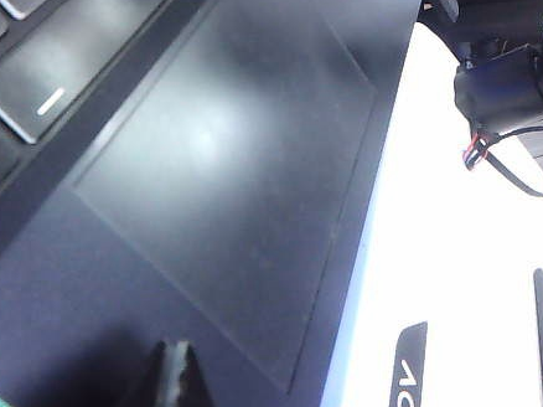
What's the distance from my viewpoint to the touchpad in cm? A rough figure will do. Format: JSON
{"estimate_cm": 13}
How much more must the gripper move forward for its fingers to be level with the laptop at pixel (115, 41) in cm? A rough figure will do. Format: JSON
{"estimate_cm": 5}
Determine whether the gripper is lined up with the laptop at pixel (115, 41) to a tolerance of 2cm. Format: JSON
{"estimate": false}
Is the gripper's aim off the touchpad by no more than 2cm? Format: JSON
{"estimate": true}
